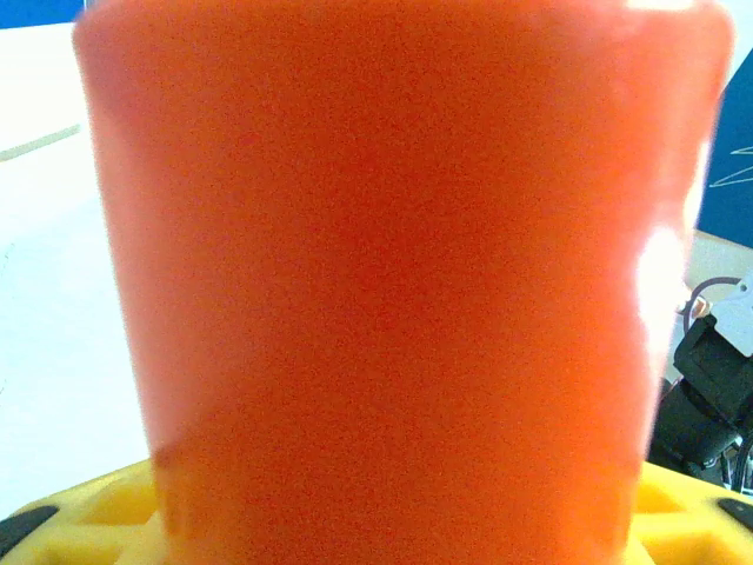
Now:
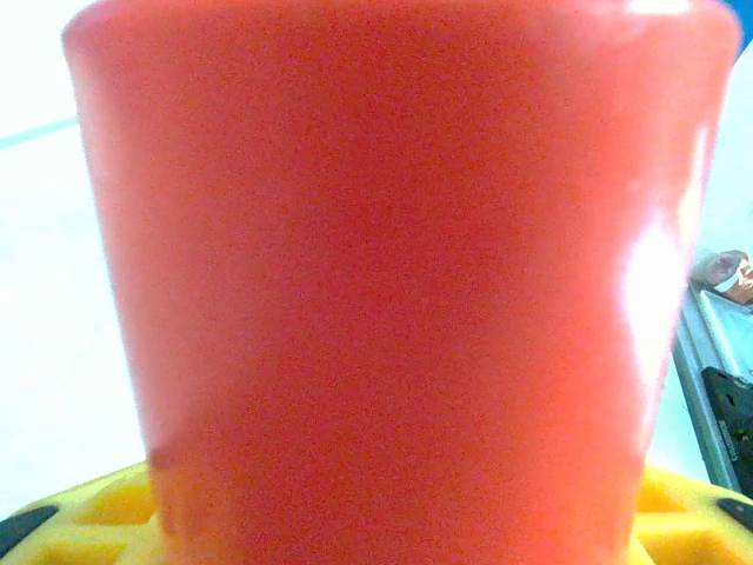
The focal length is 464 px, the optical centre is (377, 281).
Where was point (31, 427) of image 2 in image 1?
out of view
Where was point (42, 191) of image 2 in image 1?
out of view
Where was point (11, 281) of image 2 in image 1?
out of view
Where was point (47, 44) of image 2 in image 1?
out of view
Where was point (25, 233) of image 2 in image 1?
out of view
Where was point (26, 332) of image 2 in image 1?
out of view
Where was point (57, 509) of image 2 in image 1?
on the gripper
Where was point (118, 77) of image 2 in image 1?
moved
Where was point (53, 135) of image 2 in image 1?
out of view
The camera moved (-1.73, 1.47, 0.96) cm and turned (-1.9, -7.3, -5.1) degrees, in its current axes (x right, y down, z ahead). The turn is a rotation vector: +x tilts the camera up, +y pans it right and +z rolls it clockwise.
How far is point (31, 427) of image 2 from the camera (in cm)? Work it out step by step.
Match in image 1: out of view, so can't triangulate
Depth ≈ 26.3 cm
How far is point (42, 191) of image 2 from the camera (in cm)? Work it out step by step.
Match in image 1: out of view, so can't triangulate
Depth ≈ 41.7 cm
